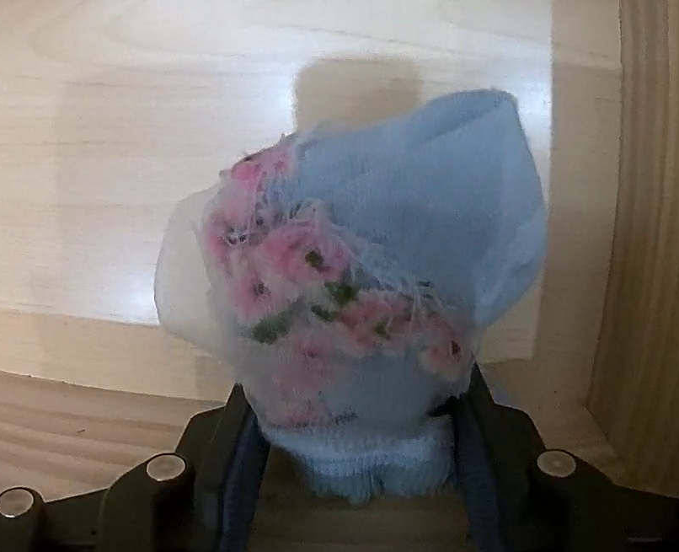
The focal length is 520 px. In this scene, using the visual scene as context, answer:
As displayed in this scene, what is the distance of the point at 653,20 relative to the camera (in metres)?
0.096

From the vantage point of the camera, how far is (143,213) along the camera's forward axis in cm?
13.9

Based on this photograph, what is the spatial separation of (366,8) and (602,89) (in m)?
0.065

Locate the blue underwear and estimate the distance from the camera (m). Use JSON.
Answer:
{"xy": [368, 287], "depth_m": 0.088}

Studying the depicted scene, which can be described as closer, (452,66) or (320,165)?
(320,165)

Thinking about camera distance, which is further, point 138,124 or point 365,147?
point 138,124

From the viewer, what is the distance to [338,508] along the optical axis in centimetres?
10.3

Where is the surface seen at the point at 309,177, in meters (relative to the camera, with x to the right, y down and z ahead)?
(-0.005, -0.017, 0.090)

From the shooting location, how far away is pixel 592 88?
117mm

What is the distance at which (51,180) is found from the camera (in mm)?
139

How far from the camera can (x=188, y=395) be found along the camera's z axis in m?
0.155

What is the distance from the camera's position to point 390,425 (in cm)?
9.4

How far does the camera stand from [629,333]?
120 mm

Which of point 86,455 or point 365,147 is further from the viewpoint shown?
point 86,455

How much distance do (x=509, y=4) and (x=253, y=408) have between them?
11.0 centimetres

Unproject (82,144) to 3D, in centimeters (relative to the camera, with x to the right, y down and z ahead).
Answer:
(-7.5, -3.7, 13.5)

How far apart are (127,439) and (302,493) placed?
0.059m
